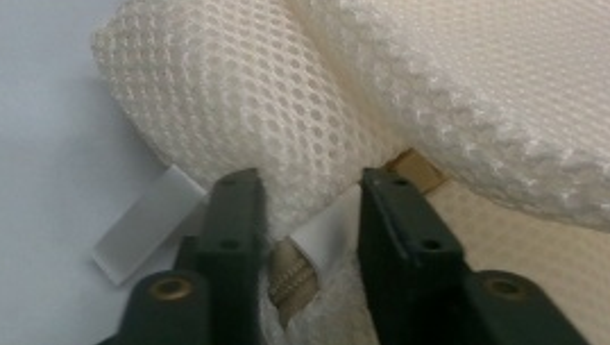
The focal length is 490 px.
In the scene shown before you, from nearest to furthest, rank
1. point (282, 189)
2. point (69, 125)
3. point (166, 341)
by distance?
point (166, 341), point (282, 189), point (69, 125)

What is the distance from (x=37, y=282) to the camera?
115 mm

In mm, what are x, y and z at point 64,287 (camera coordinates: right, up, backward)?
(-60, -28, -117)

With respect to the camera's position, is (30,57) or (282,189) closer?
(282,189)

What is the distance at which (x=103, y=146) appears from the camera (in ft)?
0.429

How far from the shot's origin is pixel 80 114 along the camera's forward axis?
0.428 feet

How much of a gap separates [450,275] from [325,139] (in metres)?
0.040

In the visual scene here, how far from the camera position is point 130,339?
59 mm

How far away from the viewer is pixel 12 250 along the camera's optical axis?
114mm

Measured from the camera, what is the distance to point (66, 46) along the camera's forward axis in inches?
5.29

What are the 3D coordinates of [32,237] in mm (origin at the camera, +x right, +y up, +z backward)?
(-68, -16, -117)

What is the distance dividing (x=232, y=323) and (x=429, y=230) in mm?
34

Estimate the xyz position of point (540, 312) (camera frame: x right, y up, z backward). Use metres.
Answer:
(0.031, -0.019, -0.068)

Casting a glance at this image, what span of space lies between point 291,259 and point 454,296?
0.109 feet

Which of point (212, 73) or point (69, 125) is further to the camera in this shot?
point (69, 125)

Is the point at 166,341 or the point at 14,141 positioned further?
the point at 14,141

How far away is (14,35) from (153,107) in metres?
0.056

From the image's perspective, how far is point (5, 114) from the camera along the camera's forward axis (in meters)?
0.122

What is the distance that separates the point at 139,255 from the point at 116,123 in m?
0.045

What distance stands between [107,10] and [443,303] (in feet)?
0.409

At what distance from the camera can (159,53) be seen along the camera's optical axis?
10.5 cm

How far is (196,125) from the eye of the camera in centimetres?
10.3

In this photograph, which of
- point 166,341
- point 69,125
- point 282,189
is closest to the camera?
point 166,341
